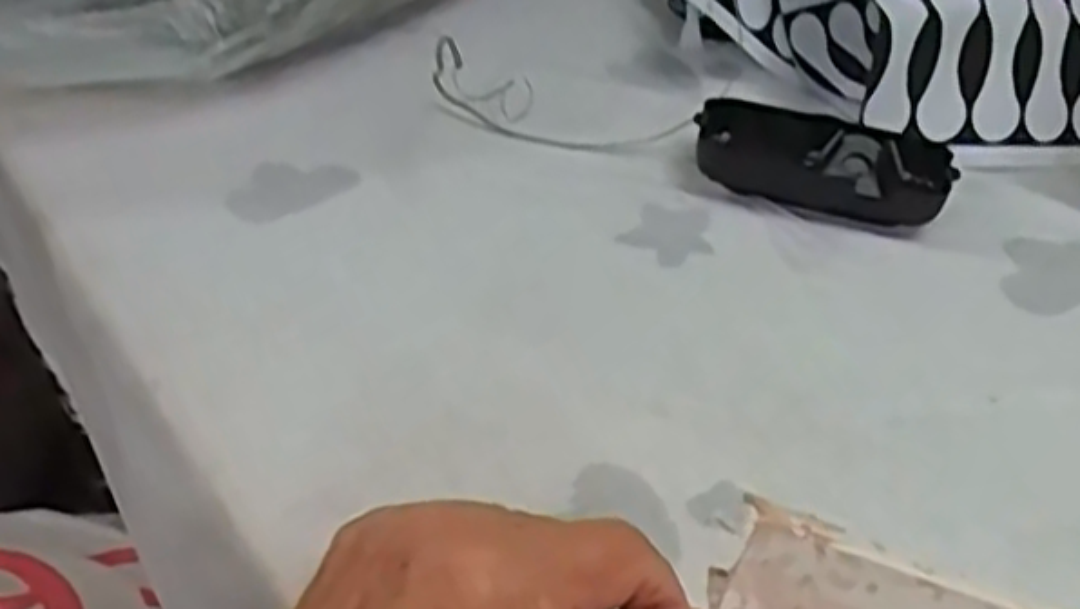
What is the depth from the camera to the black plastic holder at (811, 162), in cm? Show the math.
Opposite edges: (695, 119), (954, 182)
Real size across the line of sight ≈ 12.0 cm
Apparent size = √((954 - 695)² + (182 - 119)²) = 267 px
Focal length ≈ 1110 px
Depth = focal length × real size / apparent size = 1110 × 12.0 / 267 = 49.9 cm
